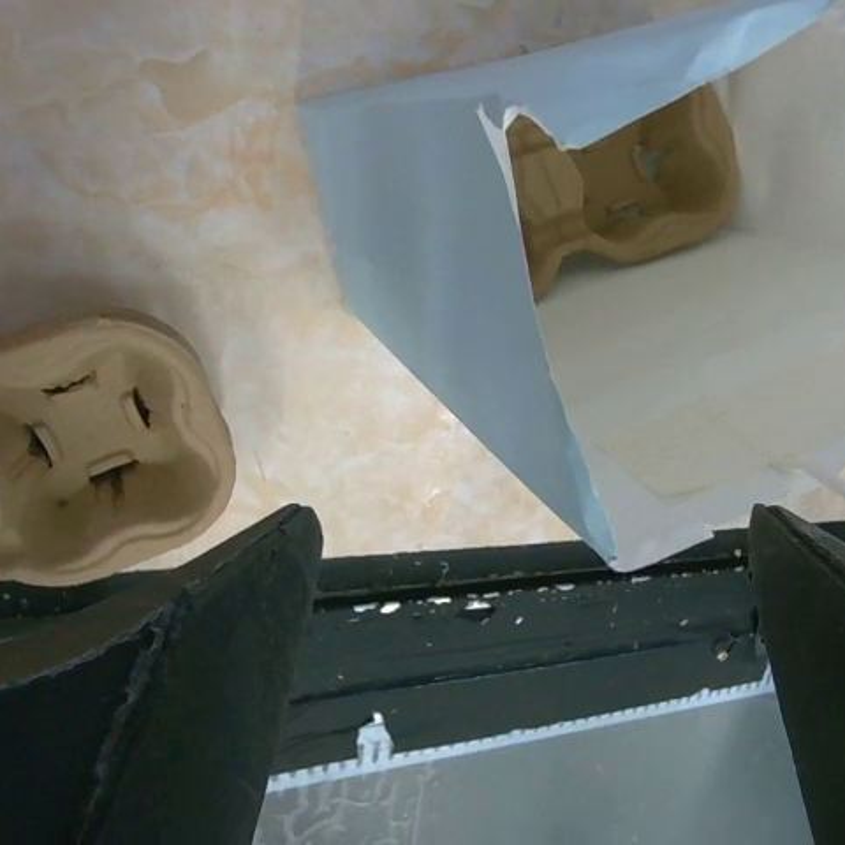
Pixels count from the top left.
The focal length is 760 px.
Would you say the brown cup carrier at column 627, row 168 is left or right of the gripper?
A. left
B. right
B
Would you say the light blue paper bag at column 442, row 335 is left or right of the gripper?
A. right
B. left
B
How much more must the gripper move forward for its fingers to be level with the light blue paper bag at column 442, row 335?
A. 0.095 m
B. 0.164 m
A
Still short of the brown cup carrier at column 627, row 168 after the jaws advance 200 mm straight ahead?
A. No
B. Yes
B
